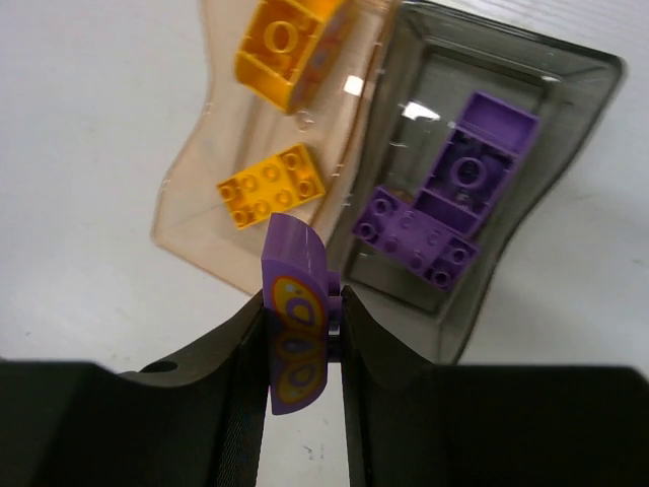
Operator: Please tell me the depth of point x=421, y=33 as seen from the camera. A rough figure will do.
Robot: 18 centimetres.
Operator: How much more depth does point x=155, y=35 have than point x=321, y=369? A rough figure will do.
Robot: 12 centimetres.
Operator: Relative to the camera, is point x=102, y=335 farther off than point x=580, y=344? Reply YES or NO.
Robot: YES.
